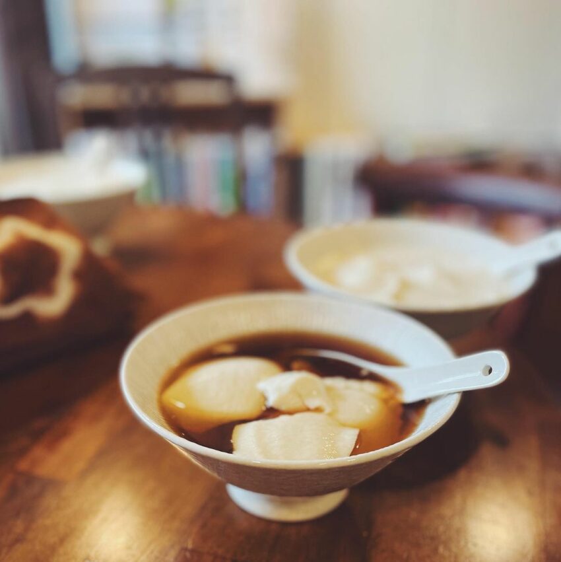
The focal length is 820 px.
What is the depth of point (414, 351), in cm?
41.6
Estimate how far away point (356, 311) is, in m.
0.450
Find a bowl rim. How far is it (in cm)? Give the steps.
Pixel: (280, 465)
Endpoints: (119, 372), (454, 409)
Apparent span = √((454 - 119)² + (409 - 372)²) = 337 px
Real span ≈ 13.5 cm
Depth = focal length · real span / apparent span = 820 · 13.5 / 337 = 32.8 cm
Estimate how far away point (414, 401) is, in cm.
38.5
